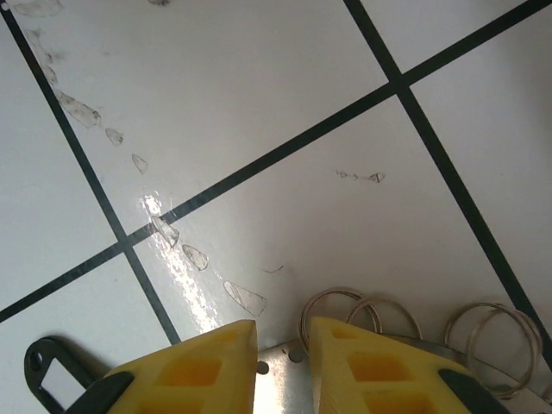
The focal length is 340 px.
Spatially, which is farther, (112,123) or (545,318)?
(112,123)

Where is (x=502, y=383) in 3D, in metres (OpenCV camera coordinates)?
(0.064, 0.048, 0.095)

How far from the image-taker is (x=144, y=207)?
0.113m

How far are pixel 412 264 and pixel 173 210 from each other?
0.076 meters

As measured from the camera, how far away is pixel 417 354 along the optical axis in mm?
69

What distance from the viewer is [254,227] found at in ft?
0.349

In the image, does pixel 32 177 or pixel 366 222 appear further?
pixel 32 177

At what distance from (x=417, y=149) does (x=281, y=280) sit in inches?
2.18

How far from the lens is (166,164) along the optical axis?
111 millimetres

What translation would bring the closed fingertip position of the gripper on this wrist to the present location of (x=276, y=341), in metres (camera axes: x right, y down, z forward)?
(-0.002, 0.007, 0.014)

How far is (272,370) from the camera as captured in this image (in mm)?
108

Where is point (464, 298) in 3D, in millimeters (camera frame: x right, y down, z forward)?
(53, 25, 96)

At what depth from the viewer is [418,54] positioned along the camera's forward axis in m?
0.094

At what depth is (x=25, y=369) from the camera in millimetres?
123

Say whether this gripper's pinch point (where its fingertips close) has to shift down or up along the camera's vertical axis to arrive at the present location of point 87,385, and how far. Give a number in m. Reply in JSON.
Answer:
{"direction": "down", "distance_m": 0.026}

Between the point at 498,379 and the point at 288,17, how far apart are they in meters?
0.120

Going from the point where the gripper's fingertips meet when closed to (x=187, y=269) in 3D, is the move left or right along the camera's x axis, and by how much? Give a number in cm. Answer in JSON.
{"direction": "left", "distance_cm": 3.1}

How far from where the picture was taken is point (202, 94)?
107 mm

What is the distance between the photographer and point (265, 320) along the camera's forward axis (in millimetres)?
107

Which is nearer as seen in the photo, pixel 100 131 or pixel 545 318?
pixel 545 318

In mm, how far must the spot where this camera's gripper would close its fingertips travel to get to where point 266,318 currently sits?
15

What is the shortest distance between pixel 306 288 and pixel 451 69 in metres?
0.075

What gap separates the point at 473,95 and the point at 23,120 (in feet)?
0.482

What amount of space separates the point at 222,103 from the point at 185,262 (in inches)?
2.06

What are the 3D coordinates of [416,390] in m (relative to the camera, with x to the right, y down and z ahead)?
(0.024, 0.031, 0.057)
